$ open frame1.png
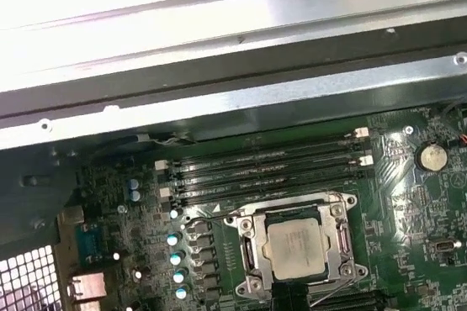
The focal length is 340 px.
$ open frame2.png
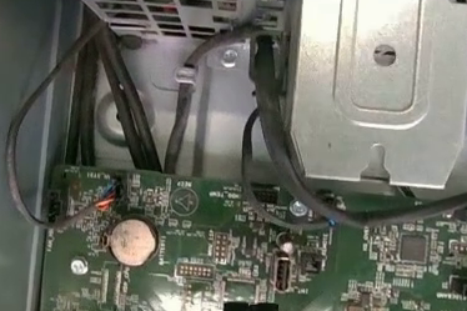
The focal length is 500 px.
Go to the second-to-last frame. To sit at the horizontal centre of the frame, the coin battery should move left.
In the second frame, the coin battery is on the left.
